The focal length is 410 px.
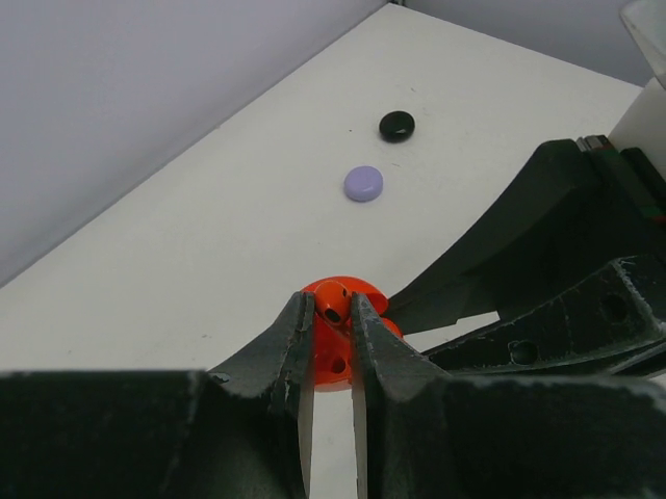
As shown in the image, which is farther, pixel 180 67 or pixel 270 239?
pixel 180 67

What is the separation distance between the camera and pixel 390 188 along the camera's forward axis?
517mm

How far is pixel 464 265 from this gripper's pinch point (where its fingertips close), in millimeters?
52

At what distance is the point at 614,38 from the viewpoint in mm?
542

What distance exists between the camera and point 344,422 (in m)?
0.383

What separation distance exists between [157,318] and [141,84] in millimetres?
328

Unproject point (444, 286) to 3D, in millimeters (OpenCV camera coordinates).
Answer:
(44, 13, 161)

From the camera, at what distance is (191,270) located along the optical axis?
514mm

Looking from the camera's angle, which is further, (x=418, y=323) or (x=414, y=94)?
(x=414, y=94)

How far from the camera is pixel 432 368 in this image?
0.082 m

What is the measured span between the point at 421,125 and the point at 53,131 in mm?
488

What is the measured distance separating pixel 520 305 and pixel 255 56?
0.623 m

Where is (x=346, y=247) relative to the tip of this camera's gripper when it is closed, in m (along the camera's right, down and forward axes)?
(0.015, -0.025, 0.335)

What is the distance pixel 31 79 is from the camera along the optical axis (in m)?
0.478

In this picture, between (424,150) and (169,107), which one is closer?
(424,150)

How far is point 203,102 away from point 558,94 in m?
0.518

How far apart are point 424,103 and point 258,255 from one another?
0.322 meters

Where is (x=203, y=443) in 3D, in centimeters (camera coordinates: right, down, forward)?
(-1.2, 1.7, 3.6)

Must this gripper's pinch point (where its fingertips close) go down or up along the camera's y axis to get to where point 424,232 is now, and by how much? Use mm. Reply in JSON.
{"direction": "up", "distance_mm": 43}

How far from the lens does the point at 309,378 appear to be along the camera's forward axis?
0.104 meters

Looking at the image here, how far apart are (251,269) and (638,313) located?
43.3cm

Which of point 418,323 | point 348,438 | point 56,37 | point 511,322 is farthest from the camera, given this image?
point 56,37

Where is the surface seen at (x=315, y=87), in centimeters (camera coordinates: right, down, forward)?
(-2.8, -26.8, 65.6)

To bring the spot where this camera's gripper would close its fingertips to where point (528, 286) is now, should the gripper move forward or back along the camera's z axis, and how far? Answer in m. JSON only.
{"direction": "forward", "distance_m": 0.021}

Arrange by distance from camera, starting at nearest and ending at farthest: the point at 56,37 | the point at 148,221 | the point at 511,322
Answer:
the point at 511,322, the point at 56,37, the point at 148,221

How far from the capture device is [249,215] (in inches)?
21.35

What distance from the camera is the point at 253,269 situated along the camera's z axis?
1.626 ft
